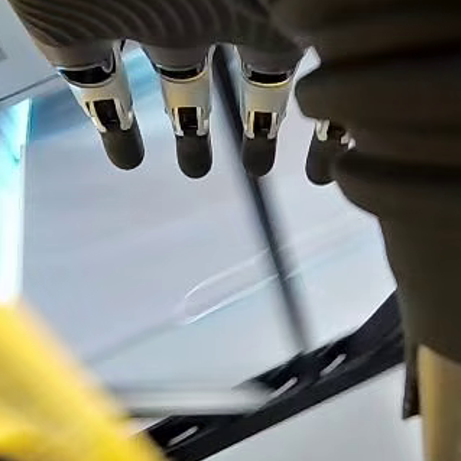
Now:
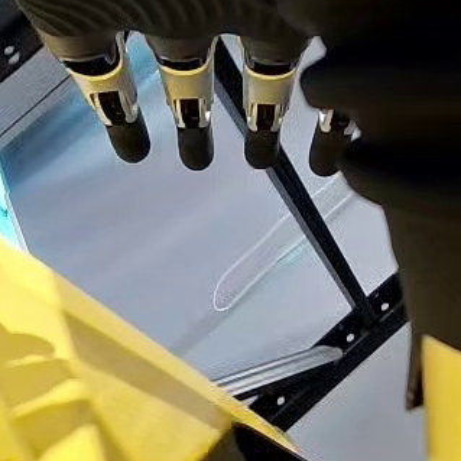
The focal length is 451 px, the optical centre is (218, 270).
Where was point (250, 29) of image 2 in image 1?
on the gripper
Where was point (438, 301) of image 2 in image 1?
on the gripper
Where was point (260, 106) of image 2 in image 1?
on the gripper
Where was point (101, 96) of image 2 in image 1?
on the gripper
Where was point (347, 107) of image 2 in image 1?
on the gripper
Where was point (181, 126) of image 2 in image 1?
on the gripper
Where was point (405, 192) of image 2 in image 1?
on the gripper
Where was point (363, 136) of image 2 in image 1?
on the gripper
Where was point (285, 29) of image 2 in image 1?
on the gripper
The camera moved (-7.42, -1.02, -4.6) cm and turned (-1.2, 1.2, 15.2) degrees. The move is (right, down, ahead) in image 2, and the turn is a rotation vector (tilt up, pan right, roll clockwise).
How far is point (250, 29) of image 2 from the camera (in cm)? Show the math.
Match in image 1: it moves with the camera, so can't triangulate
Depth by eye ≈ 8.6 cm
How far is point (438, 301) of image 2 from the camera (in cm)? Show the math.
Match in image 1: it moves with the camera, so can't triangulate
Depth by eye ≈ 6.1 cm
